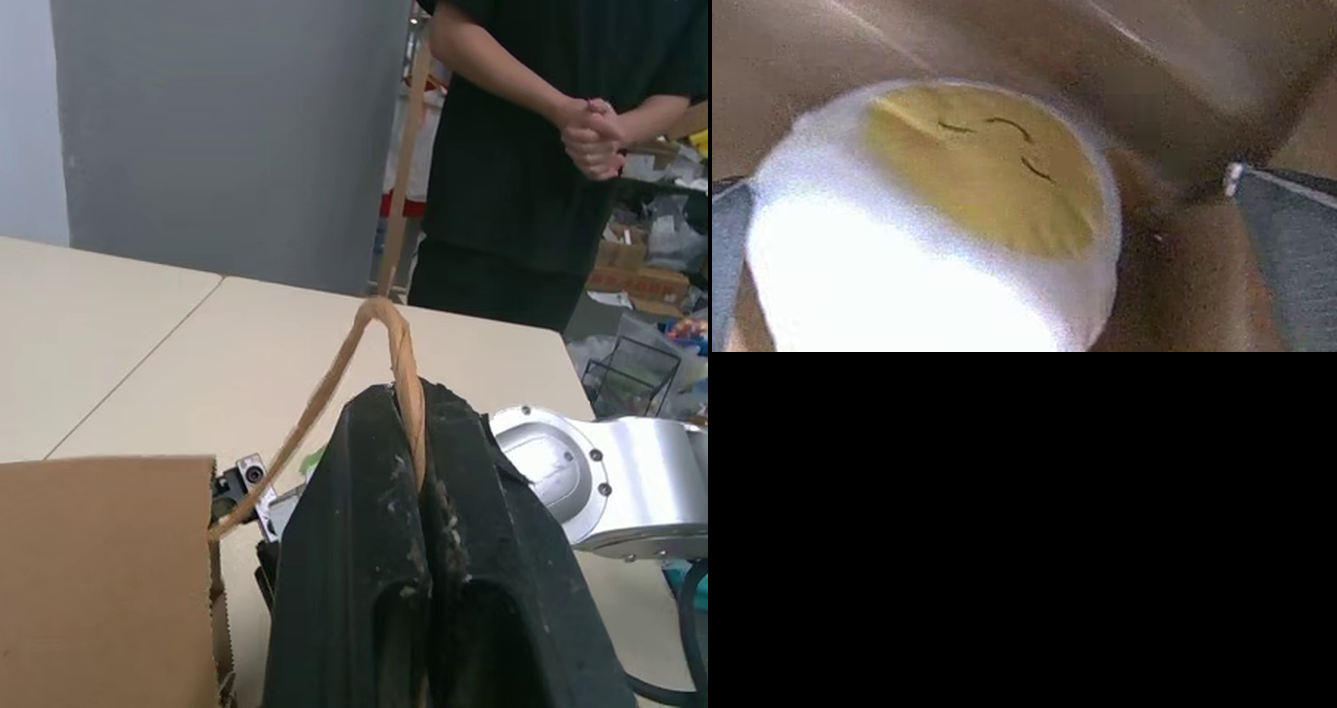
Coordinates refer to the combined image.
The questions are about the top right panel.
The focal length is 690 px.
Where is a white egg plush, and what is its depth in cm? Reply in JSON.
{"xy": [941, 264], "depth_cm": 9.6}
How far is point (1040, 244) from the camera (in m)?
0.104
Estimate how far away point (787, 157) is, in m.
0.111
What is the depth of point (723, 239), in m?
0.091
